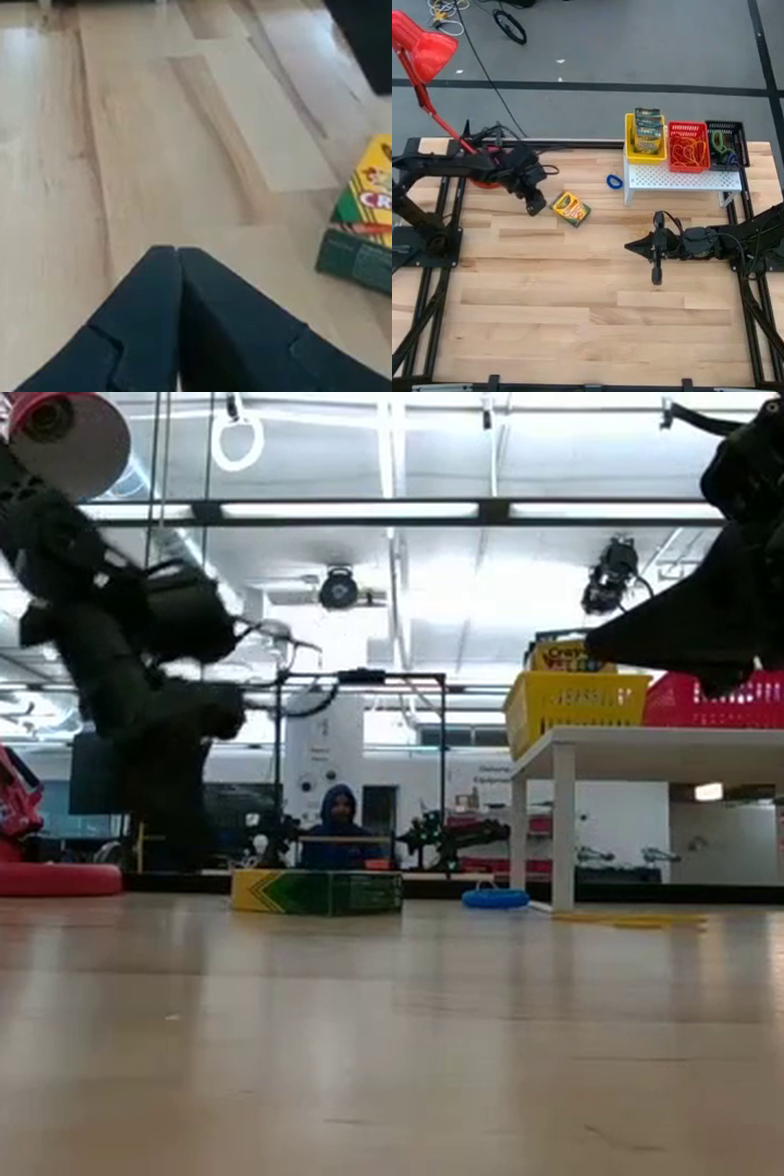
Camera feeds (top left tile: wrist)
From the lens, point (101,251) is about 31.7 centimetres away.
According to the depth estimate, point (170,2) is 58.7 centimetres from the camera.
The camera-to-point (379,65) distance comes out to 36.9 centimetres.
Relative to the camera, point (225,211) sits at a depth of 34.9 centimetres.
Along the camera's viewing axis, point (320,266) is 31.5 centimetres out.
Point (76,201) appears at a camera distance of 34.6 centimetres.
